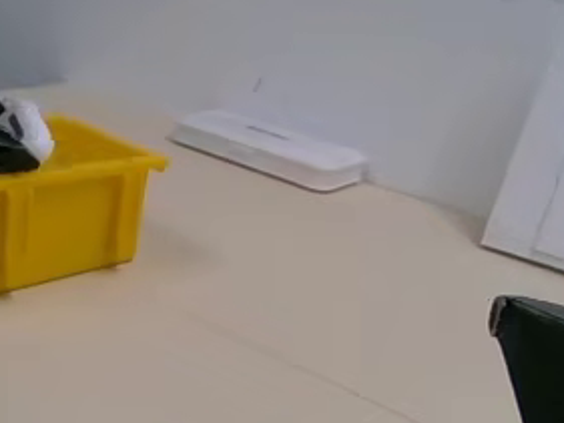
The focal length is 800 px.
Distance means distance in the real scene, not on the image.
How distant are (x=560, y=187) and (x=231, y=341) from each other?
1.277ft

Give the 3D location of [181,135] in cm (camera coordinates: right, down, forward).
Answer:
(-11.2, -8.4, 87.3)

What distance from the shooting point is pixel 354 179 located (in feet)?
2.773

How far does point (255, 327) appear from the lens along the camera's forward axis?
496 mm

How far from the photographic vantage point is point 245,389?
1.386 ft

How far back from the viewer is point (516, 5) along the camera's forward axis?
2.519 ft

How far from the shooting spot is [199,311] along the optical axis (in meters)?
0.502

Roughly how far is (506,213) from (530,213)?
0.020 meters

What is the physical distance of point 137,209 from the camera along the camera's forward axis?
53.4 centimetres

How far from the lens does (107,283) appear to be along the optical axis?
20.16 inches

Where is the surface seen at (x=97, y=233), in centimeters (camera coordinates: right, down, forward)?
(-12.1, 1.4, 50.8)

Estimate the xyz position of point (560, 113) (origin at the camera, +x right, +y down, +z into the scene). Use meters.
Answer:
(0.239, -0.084, 0.743)

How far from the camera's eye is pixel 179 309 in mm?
499

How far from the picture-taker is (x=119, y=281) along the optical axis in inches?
20.45

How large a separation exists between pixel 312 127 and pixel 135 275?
0.397 meters
